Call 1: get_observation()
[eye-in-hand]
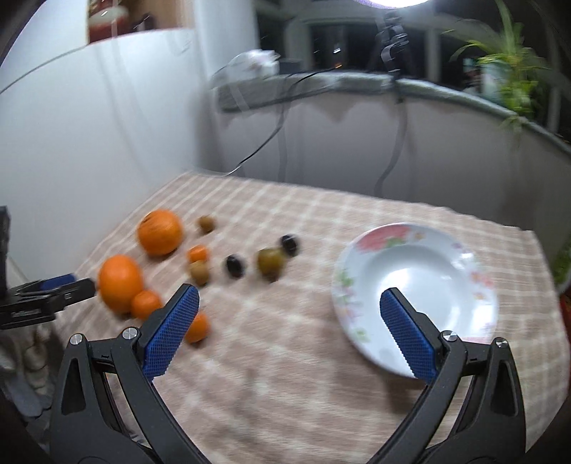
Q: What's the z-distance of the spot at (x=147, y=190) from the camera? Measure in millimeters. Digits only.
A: 429
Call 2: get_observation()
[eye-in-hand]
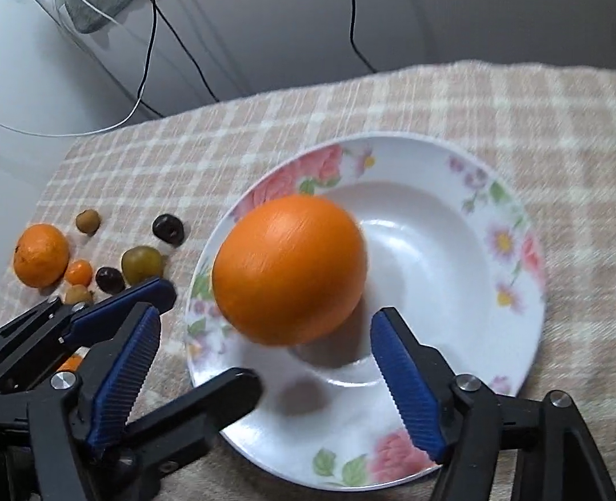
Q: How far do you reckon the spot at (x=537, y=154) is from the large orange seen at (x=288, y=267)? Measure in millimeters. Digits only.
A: 169
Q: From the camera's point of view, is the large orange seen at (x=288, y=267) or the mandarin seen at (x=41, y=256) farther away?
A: mandarin
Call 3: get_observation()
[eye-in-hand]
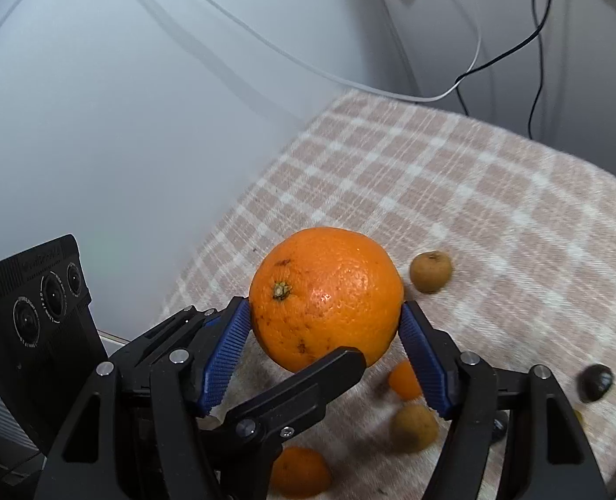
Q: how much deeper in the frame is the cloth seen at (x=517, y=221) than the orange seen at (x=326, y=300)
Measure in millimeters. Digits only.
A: 45
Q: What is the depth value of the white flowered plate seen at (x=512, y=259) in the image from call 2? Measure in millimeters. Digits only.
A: 137
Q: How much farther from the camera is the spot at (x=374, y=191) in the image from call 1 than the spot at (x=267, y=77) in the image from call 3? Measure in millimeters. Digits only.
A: 237
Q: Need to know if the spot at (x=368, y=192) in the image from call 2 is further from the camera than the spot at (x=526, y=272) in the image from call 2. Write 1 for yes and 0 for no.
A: 1
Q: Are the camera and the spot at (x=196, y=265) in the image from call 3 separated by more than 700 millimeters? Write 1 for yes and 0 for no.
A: 0
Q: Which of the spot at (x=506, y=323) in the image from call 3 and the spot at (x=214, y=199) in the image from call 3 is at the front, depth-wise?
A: spot at (x=506, y=323) in the image from call 3
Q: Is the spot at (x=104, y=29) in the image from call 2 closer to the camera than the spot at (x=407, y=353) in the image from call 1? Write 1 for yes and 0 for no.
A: 0
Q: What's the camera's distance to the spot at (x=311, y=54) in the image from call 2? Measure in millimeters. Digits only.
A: 418
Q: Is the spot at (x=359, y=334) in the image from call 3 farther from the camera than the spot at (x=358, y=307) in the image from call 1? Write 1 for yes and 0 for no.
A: 0
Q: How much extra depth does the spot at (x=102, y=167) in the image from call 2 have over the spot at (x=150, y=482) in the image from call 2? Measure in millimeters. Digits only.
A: 304
